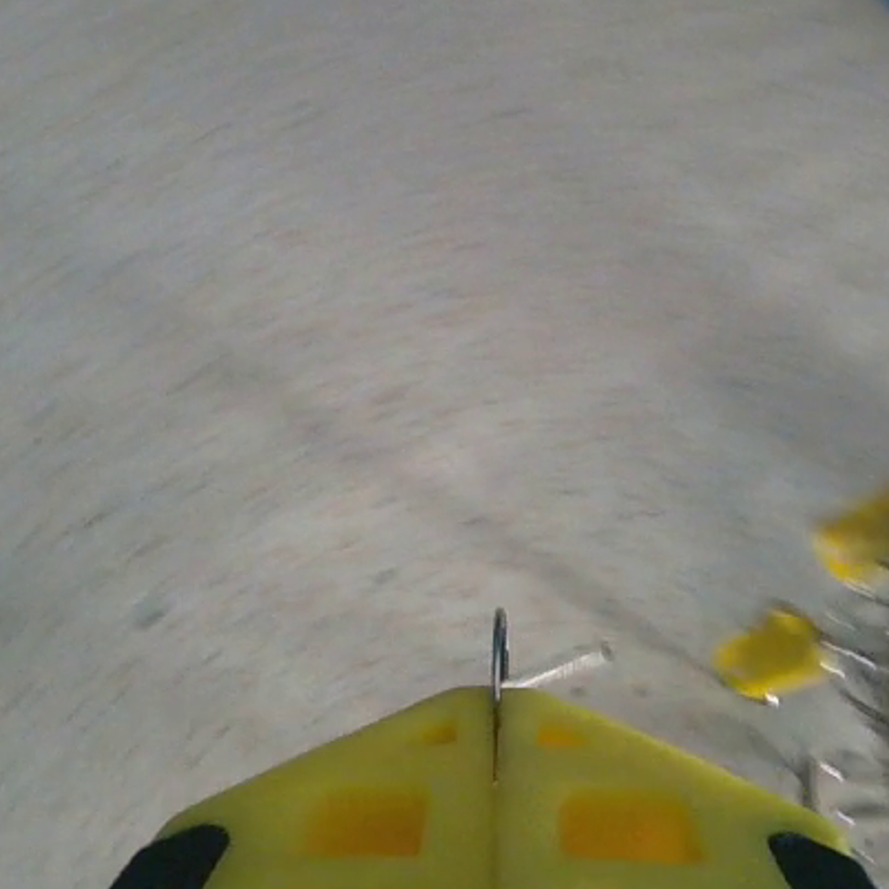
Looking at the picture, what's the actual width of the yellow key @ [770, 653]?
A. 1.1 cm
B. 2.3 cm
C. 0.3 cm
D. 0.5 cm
B. 2.3 cm
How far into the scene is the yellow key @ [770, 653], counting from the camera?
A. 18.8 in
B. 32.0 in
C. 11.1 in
C. 11.1 in
